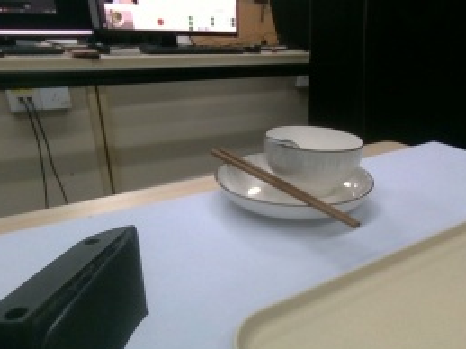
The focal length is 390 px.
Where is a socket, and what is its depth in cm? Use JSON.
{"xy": [49, 98], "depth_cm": 126.2}
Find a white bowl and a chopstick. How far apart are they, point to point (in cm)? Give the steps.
White bowl: pixel (312, 153), depth ≈ 40.0 cm
Chopstick: pixel (328, 211), depth ≈ 36.6 cm
Gap in the image plane ≈ 6.1 cm
Depth gap = 40.0 − 36.6 = 3.4 cm
Straight-line distance = √(gap in the image plane² + depth gap²) = √(6.1² + 3.4²) = 7.0 cm
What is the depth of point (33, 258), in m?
0.335
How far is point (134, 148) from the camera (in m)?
1.524
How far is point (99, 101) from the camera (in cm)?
138.5
